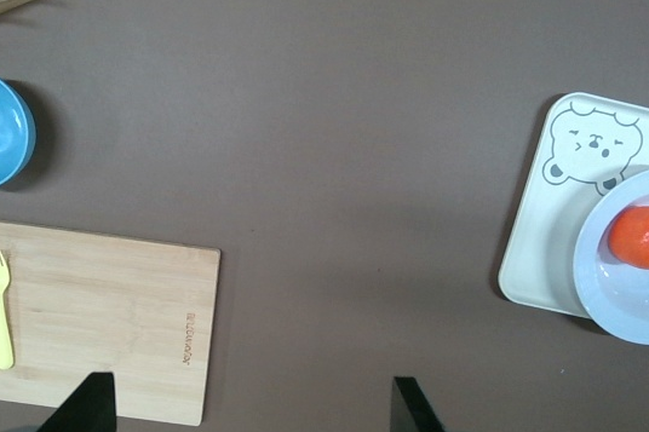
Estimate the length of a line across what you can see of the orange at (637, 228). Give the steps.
Real span ≈ 7.1 cm
Edge pixels: (637, 207), (637, 266)
Apparent span = 266 − 207 = 59 px
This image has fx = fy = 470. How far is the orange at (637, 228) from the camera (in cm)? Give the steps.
Depth = focal length × real span ÷ apparent span = 470 × 7.1 ÷ 59 = 56.6 cm
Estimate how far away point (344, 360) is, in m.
0.617
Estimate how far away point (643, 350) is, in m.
0.615
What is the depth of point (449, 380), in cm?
62.1
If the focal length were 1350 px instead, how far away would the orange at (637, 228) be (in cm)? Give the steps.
Depth = focal length × real span ÷ apparent span = 1350 × 7.1 ÷ 59 = 162.5 cm
